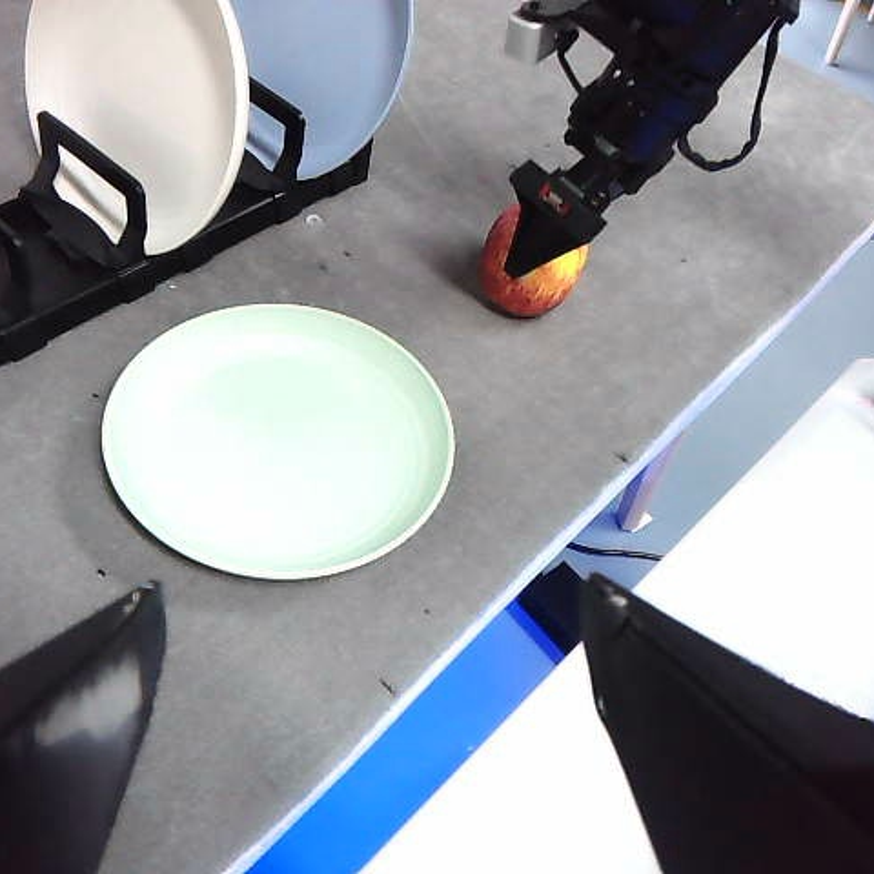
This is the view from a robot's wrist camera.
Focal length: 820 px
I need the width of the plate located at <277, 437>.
Approx. 20.0 cm.
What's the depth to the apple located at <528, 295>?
Approx. 56.4 cm.
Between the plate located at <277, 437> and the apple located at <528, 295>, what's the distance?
Approx. 20.2 cm.
